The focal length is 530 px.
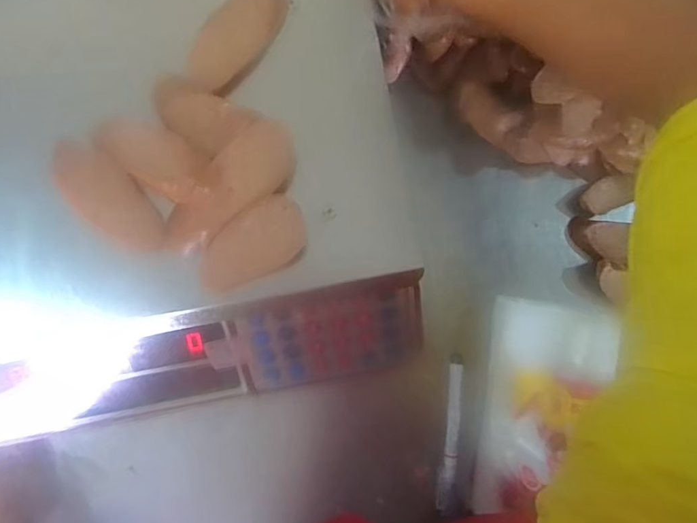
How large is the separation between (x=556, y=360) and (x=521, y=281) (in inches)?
3.17

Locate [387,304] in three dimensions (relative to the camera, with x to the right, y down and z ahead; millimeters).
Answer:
(29, 31, 387)

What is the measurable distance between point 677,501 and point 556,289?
0.311m

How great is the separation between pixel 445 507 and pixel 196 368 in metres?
0.241

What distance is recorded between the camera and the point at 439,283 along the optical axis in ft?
1.564

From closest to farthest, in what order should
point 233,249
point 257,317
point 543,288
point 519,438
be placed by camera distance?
point 233,249
point 257,317
point 519,438
point 543,288

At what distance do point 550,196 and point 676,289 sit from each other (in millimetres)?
279

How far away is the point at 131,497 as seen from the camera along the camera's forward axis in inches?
17.75

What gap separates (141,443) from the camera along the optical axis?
0.454 m

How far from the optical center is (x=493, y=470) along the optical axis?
42.3cm

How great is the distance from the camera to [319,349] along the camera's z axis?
40.2 centimetres

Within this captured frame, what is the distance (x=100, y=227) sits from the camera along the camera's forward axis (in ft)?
1.108

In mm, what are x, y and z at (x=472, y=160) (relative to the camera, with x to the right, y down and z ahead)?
(115, -93, 486)

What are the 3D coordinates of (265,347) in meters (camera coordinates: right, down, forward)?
(-0.062, 0.064, 0.392)

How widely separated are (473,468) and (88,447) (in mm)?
329

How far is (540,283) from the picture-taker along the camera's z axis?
473 mm

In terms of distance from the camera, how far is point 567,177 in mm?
481

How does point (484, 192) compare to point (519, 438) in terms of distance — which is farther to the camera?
point (484, 192)

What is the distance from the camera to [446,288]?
1.553ft

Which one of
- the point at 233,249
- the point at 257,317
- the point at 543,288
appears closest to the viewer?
the point at 233,249

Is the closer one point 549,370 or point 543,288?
point 549,370

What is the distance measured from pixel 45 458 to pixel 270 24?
15.55 inches

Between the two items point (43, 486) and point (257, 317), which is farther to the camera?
point (43, 486)
